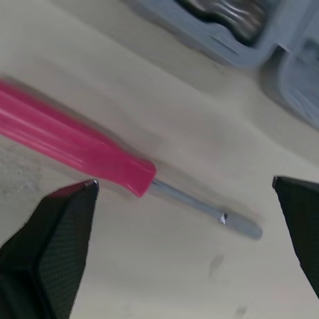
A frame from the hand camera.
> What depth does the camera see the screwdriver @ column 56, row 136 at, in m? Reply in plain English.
Estimated at 0.120 metres.
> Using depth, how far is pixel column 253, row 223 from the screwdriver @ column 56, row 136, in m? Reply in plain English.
I get 0.127 metres.
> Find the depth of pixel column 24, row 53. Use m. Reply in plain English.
It's 0.109 metres away.
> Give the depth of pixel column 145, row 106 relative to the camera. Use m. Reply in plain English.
Maybe 0.127 metres.
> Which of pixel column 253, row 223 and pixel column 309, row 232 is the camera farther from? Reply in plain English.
That would be pixel column 253, row 223.
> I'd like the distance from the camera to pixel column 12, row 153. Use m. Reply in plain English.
It's about 0.119 metres away.
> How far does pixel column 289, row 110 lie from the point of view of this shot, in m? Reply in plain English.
Somewhere near 0.144 metres.
